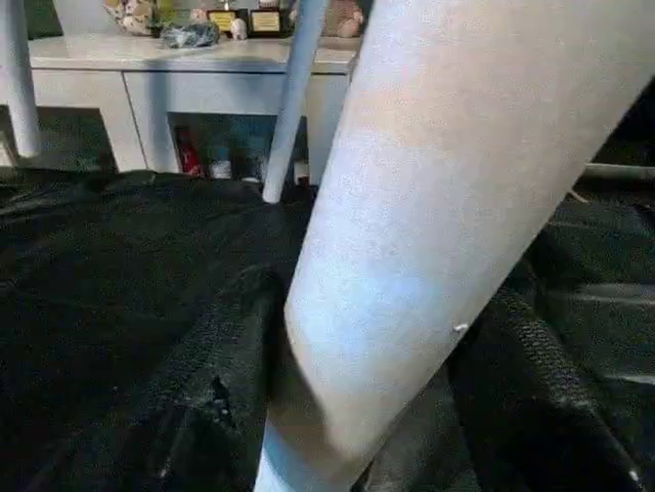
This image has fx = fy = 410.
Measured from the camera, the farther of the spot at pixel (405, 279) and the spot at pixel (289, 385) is the spot at pixel (289, 385).
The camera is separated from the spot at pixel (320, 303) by 8 centimeters.
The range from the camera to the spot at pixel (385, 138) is 6 centimeters.
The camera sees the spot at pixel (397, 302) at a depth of 7 centimeters.
